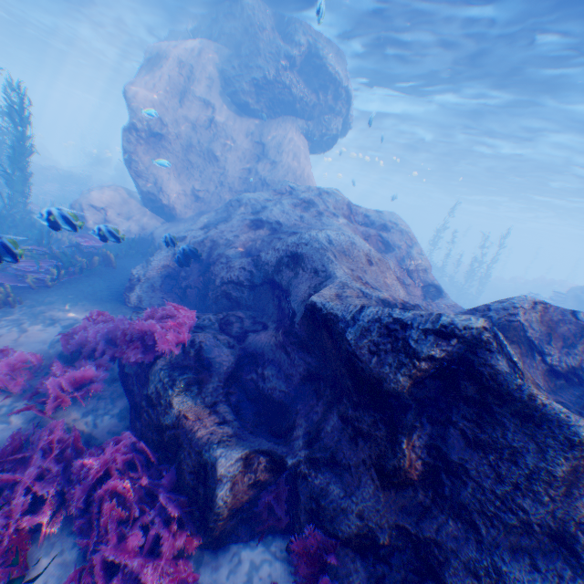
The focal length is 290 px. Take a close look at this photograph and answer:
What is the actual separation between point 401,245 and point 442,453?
306 inches

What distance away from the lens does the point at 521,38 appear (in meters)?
11.1

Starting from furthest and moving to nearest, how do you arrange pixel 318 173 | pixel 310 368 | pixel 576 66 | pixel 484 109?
pixel 318 173, pixel 484 109, pixel 576 66, pixel 310 368

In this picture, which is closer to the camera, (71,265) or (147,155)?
(71,265)

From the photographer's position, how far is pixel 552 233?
56969mm

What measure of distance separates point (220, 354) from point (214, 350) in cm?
12

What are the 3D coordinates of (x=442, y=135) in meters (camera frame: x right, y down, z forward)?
(11.80, -12.30, 22.95)

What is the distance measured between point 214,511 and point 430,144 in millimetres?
30276

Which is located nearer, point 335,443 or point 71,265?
point 335,443

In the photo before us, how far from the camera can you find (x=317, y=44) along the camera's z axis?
13.5 meters

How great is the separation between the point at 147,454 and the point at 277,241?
5968 mm

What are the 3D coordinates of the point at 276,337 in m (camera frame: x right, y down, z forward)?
(-0.30, 0.85, 5.50)

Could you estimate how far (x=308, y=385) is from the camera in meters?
4.98

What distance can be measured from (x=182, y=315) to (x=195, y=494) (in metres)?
2.84

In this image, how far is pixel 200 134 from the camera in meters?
13.5

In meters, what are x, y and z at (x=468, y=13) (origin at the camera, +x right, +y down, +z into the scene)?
(6.42, -10.14, 10.62)

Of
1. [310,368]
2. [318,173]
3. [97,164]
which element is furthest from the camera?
[318,173]

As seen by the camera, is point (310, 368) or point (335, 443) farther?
point (310, 368)

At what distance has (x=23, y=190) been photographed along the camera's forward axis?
35.5 ft

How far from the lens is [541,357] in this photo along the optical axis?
4832mm

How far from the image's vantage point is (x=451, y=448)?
334 cm

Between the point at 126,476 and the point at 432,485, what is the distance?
389cm

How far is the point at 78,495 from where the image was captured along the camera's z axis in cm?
370
